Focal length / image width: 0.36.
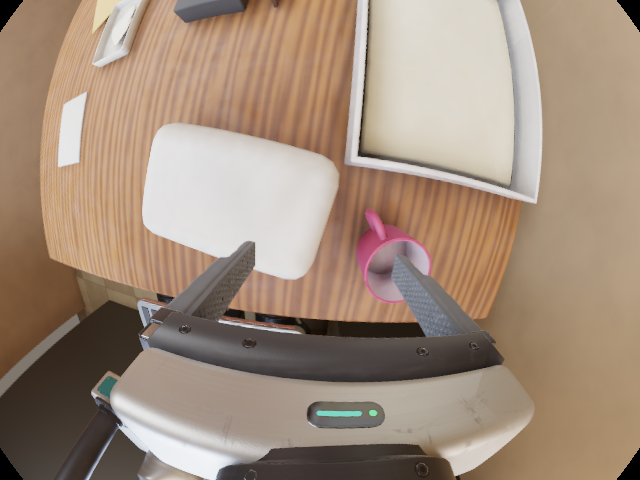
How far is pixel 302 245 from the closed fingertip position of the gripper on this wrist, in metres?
0.06

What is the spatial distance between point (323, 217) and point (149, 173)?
23.3 centimetres

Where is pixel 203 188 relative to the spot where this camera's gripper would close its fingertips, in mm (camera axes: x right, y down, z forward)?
(-138, -78, 28)

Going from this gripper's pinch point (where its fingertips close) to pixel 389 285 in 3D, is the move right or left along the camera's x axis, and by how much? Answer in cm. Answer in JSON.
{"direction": "right", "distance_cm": 10.2}

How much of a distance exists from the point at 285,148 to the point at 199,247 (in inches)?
6.30

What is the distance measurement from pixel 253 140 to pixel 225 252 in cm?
13.5

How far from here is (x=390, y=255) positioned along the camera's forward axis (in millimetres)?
367

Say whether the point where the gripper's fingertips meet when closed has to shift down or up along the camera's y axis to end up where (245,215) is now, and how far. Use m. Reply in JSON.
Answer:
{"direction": "up", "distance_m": 0.046}

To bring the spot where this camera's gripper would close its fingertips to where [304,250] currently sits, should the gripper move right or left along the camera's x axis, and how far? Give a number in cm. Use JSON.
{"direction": "left", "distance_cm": 2.2}

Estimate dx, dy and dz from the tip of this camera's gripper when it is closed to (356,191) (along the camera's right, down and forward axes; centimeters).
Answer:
(5.1, -9.3, 13.7)

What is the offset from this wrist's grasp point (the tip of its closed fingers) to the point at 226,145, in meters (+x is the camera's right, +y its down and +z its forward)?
(-0.108, -0.123, 0.018)

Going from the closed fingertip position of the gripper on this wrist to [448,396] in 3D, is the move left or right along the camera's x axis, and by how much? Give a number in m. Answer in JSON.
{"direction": "right", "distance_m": 0.031}

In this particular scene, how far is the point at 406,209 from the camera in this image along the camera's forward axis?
35.1cm

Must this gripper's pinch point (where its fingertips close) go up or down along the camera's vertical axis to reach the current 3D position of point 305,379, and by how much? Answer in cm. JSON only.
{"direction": "down", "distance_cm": 2.1}

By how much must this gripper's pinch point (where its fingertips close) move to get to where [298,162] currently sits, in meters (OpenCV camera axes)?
(-0.028, -0.100, 0.024)

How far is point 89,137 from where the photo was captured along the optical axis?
0.984ft

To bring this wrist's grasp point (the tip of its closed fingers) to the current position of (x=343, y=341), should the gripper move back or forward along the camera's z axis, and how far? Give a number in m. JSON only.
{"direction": "back", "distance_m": 0.135}

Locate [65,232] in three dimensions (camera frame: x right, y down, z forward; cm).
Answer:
(-72.9, -2.1, 36.4)

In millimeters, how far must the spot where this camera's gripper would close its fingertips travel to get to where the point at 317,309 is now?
223

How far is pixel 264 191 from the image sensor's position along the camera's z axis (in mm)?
237
